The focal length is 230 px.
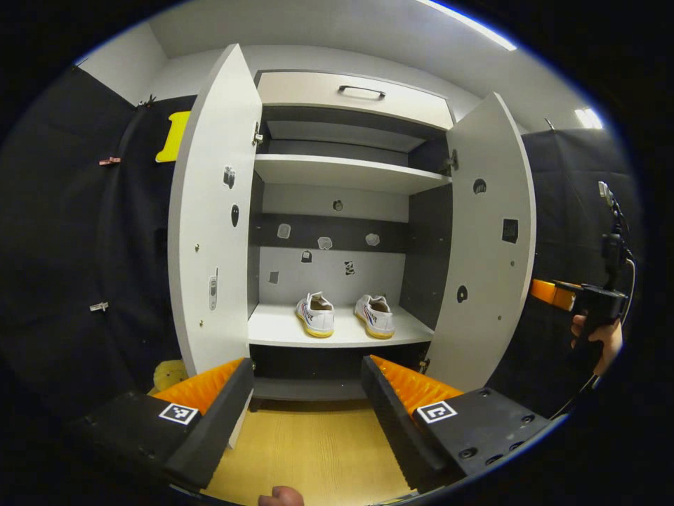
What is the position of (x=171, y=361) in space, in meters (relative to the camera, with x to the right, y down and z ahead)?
(-0.556, 0.435, 0.533)

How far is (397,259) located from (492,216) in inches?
17.45

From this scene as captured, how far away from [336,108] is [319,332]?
0.614 meters

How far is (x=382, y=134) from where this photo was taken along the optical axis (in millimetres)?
587

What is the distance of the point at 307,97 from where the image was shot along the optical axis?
41.6 cm

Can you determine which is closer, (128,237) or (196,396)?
(196,396)

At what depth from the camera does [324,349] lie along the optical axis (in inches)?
28.34

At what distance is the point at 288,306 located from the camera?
2.271 feet

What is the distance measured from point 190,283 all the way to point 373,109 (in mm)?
560

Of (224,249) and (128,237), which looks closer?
(224,249)

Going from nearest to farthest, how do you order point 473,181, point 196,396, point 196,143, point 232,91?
point 196,396 < point 196,143 < point 232,91 < point 473,181

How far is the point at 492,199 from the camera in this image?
0.344 meters

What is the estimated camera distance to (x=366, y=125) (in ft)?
1.753

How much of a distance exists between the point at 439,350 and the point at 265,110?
79.0 centimetres

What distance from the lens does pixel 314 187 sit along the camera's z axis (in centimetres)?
71.0

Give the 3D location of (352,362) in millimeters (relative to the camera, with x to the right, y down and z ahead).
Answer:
(60, 399, 644)

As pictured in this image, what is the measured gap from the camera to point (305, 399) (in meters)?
0.451

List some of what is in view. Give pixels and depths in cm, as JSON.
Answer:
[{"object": "shoe cabinet", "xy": [349, 98], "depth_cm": 43.1}]
